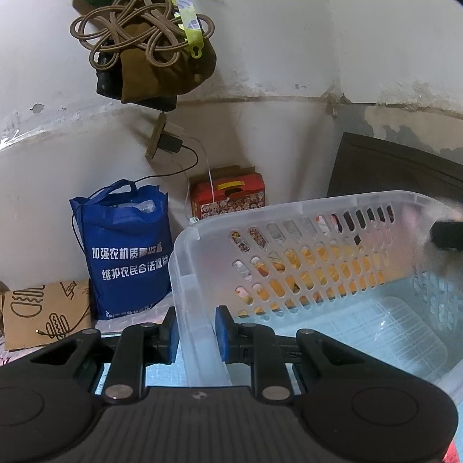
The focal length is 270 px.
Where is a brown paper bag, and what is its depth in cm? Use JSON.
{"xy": [44, 313], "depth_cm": 69.5}
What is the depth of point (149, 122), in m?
0.694
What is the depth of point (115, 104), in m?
0.632
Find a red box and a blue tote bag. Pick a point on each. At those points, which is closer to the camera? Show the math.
Red box: at (229, 196), depth ≈ 85.3 cm
Blue tote bag: at (129, 249), depth ≈ 67.2 cm
Compare the depths: 67.2 < 85.3
Answer: blue tote bag
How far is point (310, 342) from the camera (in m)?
0.081
